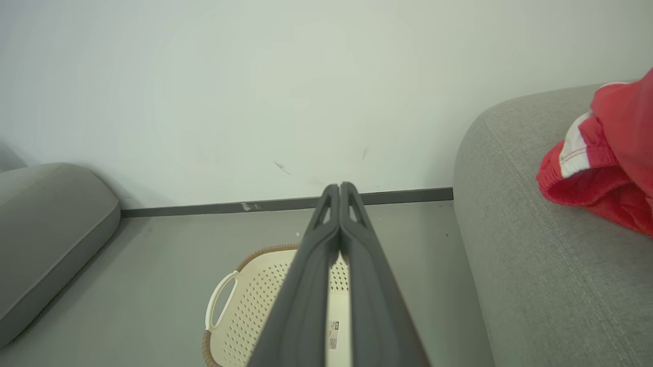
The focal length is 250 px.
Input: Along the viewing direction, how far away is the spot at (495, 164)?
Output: Roughly 0.336 m.
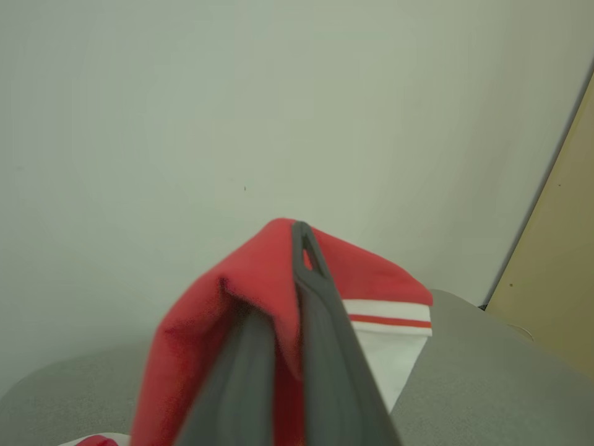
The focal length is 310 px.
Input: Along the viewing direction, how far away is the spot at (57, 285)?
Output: Roughly 0.471 m.
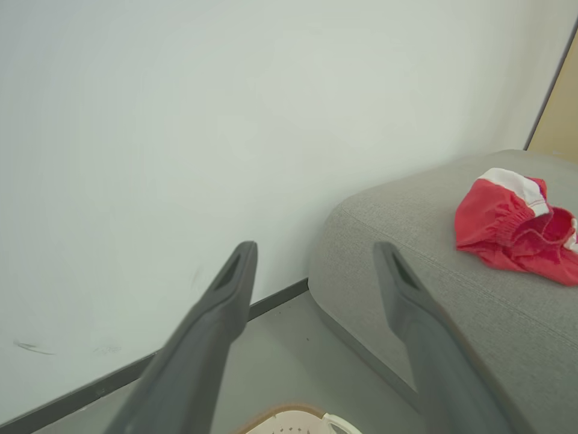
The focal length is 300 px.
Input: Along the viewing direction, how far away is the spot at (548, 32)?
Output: Roughly 1.039 m.
